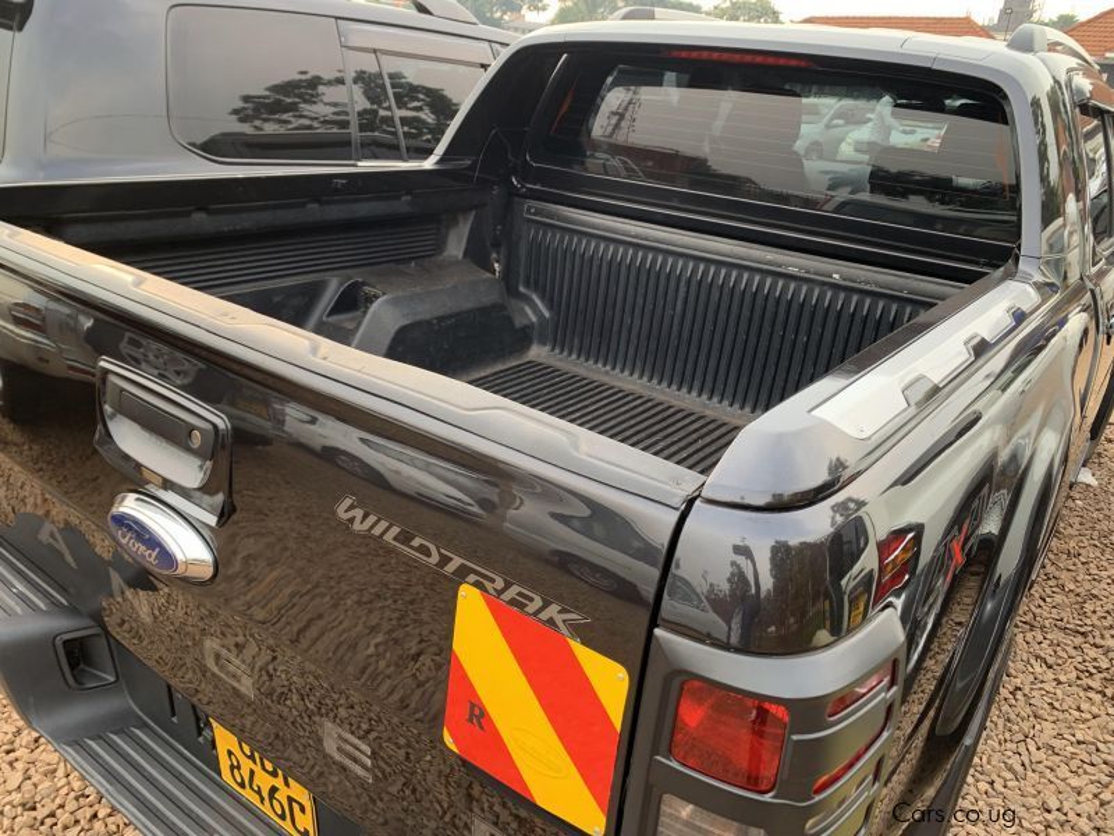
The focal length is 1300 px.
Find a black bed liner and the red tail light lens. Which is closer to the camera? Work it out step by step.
Black bed liner: pixel (568, 316), depth ~ 318.1 cm
Red tail light lens: pixel (728, 736), depth ~ 162.3 cm
Depths: 162.3 < 318.1
Closer: red tail light lens
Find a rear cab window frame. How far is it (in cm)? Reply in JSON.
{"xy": [751, 208], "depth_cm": 288.1}
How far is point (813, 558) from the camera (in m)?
1.59
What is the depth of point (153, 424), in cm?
193.9
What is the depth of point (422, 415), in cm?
173.5
